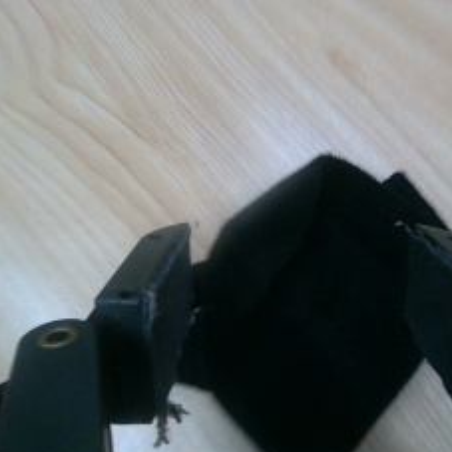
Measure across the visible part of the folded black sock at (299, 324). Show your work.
True span ≈ 9.0 cm
Opposite edges: (229, 415), (395, 201)
Span in pixels = sqrt((395 - 229)^2 + (415 - 201)^2) = 271 px
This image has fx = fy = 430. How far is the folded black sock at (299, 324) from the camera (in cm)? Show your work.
Depth = focal length * true span / span in pixels = 430 * 9.0 / 271 = 14.3 cm
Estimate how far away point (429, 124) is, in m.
0.179
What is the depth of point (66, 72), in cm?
20.2
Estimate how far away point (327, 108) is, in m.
0.185
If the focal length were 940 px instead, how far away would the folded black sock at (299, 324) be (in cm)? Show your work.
Depth = focal length * true span / span in pixels = 940 * 9.0 / 271 = 31.2 cm
